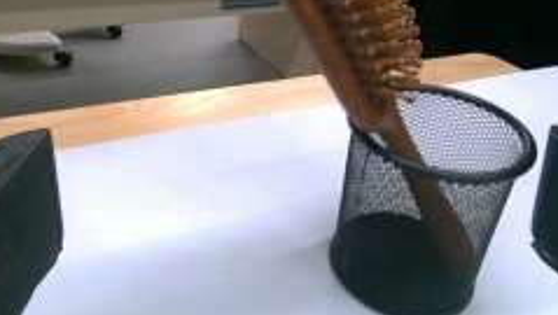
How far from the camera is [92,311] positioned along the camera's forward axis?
0.835 feet

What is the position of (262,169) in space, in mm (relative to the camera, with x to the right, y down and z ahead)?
(-13, 8, 376)

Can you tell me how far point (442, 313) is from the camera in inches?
11.04

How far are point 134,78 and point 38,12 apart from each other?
53.4 centimetres

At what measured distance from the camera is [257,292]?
281mm

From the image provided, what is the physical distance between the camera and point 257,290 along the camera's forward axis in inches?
11.08

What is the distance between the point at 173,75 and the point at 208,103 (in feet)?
4.648

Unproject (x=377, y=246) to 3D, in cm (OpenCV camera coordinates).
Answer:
(4.9, 4.4, 26.5)

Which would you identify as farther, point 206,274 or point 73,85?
point 73,85

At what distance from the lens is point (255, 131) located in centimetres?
42.0

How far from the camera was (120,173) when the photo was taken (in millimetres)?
352

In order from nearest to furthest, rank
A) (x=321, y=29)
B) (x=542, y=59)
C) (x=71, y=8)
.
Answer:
(x=321, y=29), (x=71, y=8), (x=542, y=59)

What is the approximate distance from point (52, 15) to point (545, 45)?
4.433 feet

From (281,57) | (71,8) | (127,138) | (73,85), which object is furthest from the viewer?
(281,57)

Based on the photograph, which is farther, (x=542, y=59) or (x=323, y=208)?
(x=542, y=59)

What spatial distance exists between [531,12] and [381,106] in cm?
143.4

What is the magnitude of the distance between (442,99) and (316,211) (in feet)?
0.367

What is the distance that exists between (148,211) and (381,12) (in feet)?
0.633

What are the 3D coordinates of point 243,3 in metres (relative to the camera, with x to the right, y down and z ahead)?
(-0.110, -0.480, 1.537)

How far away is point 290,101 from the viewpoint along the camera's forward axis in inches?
19.67

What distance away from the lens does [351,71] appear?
21.7 cm

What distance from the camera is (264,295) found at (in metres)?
0.280

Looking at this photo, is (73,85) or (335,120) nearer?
(335,120)
